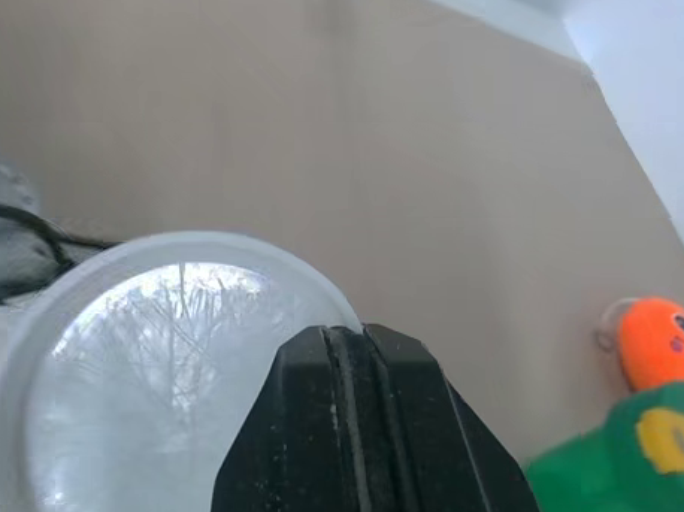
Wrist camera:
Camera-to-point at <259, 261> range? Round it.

11 cm

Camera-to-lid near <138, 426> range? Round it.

10 cm

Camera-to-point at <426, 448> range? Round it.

6 cm

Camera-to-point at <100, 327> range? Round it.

10 cm

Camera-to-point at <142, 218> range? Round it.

31 cm

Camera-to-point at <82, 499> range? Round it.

9 cm

